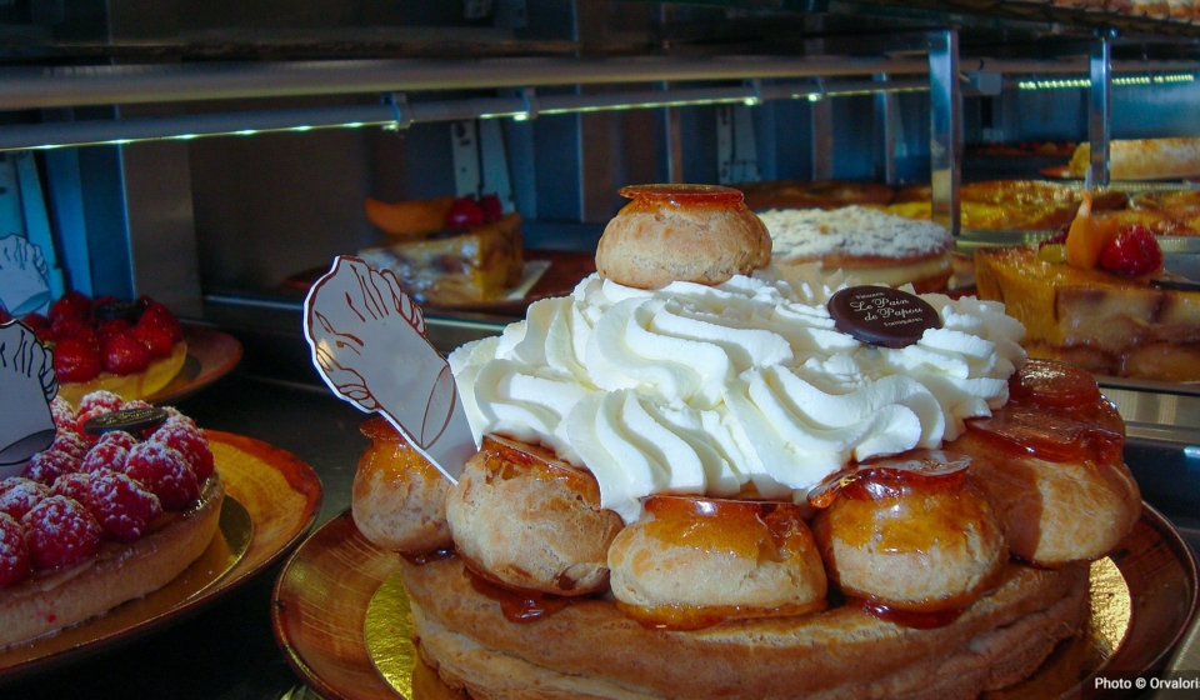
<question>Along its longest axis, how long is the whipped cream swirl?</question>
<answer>14.0 cm</answer>
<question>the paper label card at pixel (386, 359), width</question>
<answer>2.5 cm</answer>
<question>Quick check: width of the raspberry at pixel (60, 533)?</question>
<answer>2.0 cm</answer>
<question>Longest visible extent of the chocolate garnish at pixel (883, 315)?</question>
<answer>2.9 cm</answer>
